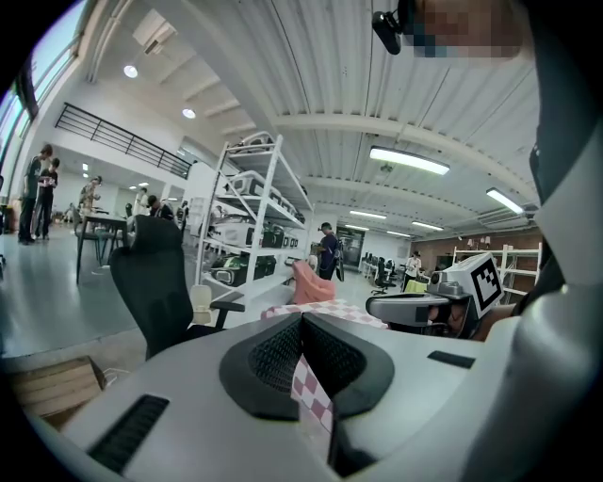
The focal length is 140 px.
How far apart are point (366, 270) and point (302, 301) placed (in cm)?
401.5

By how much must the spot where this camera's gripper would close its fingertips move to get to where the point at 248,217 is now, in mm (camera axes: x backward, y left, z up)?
(-1026, 438, 252)

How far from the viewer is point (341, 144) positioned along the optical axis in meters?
2.088

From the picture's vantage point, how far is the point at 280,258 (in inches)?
118.63

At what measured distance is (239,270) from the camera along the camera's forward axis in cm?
114.4

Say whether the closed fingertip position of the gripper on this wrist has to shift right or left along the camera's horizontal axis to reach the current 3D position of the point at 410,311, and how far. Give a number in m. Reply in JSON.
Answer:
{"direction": "right", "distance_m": 0.121}

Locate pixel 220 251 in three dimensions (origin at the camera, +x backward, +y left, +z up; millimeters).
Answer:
(-4380, 2633, -337)

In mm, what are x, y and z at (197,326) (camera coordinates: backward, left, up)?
(-796, 732, -606)

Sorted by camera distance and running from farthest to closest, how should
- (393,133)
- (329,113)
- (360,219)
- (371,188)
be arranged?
(360,219)
(371,188)
(329,113)
(393,133)

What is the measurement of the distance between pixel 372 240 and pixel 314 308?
500.0cm

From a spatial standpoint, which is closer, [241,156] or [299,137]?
[241,156]

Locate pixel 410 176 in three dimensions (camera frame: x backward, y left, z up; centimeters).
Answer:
(-232.7, -225.9, 134.0)

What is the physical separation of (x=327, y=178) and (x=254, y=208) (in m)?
2.617

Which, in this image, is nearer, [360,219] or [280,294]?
[280,294]

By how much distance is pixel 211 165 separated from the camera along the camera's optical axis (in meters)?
5.498

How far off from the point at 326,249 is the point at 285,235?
1080 mm

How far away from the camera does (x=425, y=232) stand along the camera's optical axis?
4.370 m

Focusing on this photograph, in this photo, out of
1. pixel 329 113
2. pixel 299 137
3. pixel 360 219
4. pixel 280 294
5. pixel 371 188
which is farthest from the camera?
pixel 360 219

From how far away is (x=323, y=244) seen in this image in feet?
9.279

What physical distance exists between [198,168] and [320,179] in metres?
5.901

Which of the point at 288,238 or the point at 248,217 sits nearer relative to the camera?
the point at 248,217

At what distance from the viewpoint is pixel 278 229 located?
1.743 m

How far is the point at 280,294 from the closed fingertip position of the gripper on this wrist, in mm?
2744

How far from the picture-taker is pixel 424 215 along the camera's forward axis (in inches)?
148.73

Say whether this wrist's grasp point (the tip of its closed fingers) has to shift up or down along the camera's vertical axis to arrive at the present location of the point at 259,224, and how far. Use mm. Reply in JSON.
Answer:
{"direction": "up", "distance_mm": 183}

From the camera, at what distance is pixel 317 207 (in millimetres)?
5256

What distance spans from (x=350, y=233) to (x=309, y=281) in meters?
3.986
